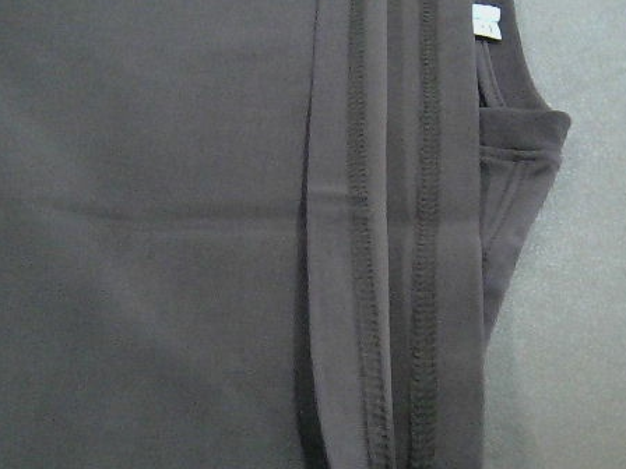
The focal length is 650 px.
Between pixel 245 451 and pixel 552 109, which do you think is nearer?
pixel 245 451

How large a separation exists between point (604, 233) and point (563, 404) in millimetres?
64

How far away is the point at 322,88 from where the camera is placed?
248 mm

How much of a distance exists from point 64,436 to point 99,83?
0.134 metres

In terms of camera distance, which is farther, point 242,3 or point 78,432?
point 242,3

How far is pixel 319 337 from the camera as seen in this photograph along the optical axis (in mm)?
192

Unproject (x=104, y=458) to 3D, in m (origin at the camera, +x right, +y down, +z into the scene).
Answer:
(-0.056, 0.061, 0.176)

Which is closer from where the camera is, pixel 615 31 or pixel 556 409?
pixel 556 409

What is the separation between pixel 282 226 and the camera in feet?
0.707

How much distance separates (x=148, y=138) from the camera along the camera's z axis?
0.237m

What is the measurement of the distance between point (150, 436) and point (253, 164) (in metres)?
0.098

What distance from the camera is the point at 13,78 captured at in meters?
0.253

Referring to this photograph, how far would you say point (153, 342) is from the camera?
19.4 cm

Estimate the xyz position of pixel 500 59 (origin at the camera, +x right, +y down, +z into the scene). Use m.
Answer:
(0.074, -0.069, 0.255)

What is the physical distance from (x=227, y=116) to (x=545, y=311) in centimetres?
13.2

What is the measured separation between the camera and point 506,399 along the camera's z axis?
0.183 metres

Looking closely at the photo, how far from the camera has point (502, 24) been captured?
10.47 inches

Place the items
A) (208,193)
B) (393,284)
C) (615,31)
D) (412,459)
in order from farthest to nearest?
(615,31) > (208,193) > (393,284) > (412,459)

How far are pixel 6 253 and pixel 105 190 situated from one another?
3.6 centimetres

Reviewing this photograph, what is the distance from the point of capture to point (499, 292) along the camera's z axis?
0.201m

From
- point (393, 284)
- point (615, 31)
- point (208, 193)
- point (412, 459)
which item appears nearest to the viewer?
point (412, 459)

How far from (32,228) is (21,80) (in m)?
0.069

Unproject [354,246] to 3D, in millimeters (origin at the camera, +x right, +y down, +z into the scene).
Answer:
(13, 4, 208)
